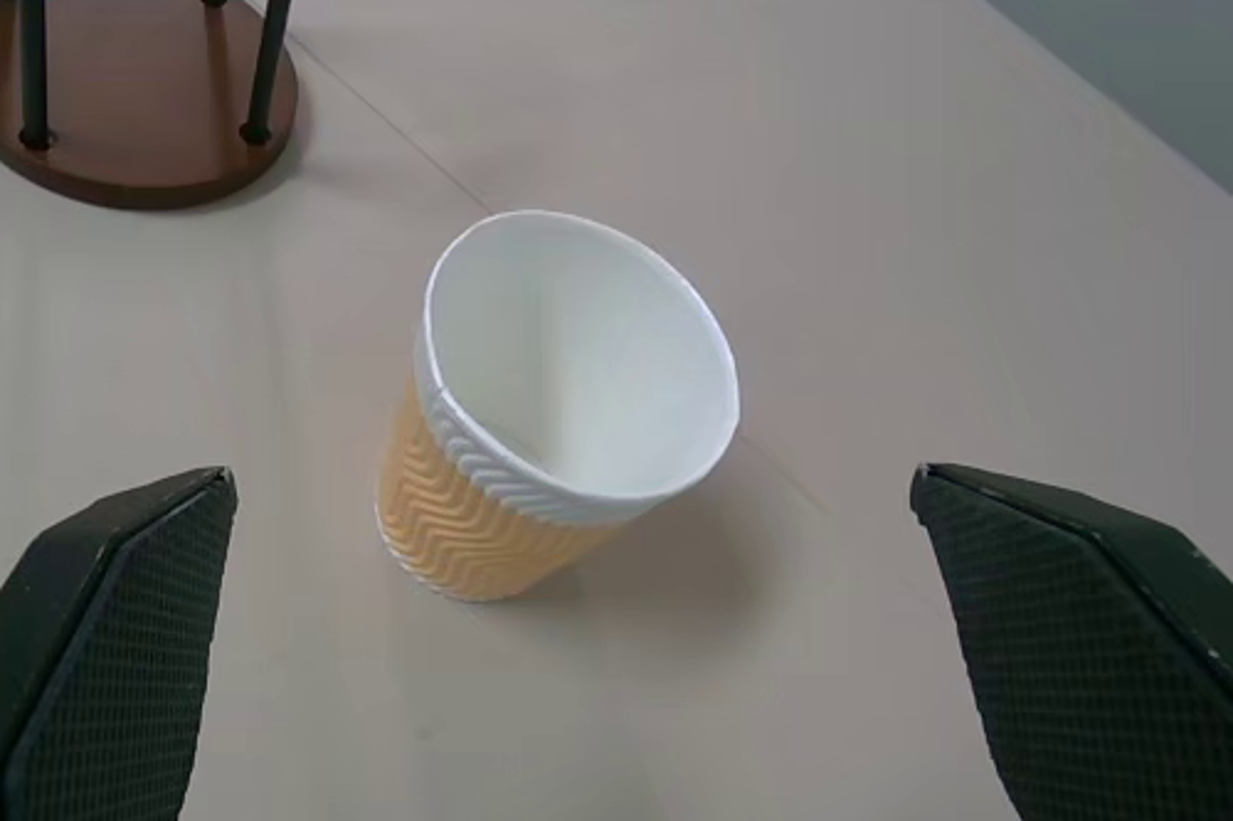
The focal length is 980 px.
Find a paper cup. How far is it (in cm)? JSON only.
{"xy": [573, 398], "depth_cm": 25.5}
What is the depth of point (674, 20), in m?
0.449
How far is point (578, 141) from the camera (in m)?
0.380
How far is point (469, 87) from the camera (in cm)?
37.3
